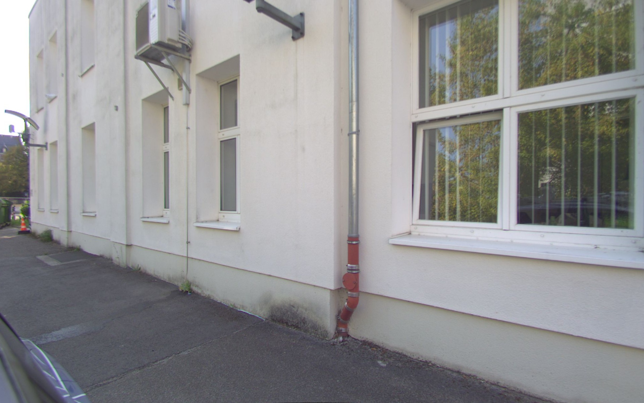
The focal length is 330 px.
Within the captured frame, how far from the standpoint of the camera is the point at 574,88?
2605mm

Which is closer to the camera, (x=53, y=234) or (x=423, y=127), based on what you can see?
(x=423, y=127)

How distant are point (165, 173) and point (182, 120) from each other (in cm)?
173

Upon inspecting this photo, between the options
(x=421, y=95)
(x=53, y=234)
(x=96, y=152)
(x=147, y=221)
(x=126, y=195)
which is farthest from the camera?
(x=53, y=234)

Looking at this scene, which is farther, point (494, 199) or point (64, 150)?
point (64, 150)

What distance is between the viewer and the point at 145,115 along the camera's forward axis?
6526mm

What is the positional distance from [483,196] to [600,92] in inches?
46.3

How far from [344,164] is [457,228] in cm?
127

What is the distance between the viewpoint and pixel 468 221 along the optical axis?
123 inches

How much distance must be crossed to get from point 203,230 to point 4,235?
1163cm

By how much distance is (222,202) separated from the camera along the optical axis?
544cm

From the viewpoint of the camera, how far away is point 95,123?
9144 millimetres

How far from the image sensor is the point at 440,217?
3282 mm

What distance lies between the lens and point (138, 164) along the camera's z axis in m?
6.64

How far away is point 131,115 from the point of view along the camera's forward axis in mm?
6853

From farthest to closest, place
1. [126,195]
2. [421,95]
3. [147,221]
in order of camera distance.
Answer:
1. [126,195]
2. [147,221]
3. [421,95]

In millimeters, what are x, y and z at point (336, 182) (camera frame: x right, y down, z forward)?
(205, -173, 3442)

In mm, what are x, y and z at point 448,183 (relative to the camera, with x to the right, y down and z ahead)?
(1382, -171, 3513)

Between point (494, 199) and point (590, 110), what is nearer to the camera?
point (590, 110)

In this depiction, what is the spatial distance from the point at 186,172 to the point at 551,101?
4792mm

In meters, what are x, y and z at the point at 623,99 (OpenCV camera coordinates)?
(2.40, -0.77, 2.63)

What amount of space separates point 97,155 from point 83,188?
1169mm

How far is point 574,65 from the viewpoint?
268cm
